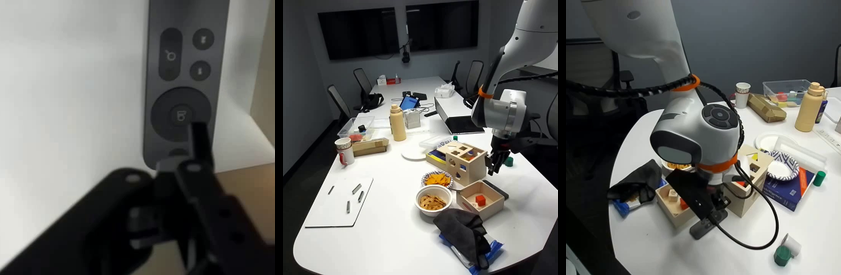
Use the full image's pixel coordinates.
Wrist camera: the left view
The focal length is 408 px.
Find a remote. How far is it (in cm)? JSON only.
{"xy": [189, 3], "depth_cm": 22.7}
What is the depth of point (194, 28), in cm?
23.3
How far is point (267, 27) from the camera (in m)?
0.24
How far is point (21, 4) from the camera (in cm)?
22.1
